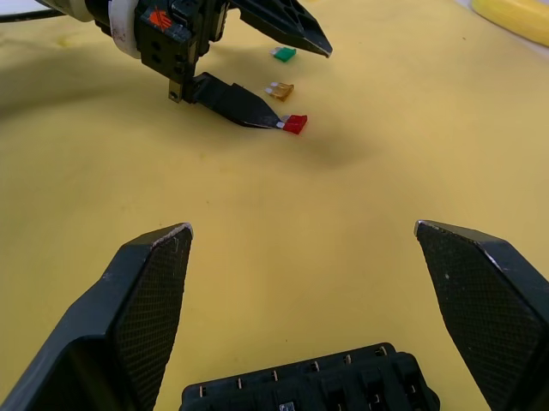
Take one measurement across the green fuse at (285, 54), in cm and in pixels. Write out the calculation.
Physical size ≈ 1.9 cm
Opposite edges: (273, 54), (294, 54)
Size in pixels = 294 - 273 = 21 px
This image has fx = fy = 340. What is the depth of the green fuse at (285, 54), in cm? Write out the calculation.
Distance = focal length × physical size / size in pixels = 340 × 1.9 / 21 = 30.8 cm
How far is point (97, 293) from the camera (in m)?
0.063
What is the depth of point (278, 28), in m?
0.206
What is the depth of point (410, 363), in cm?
12.9
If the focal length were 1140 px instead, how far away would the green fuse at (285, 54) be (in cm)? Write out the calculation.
Distance = focal length × physical size / size in pixels = 1140 × 1.9 / 21 = 103.1 cm
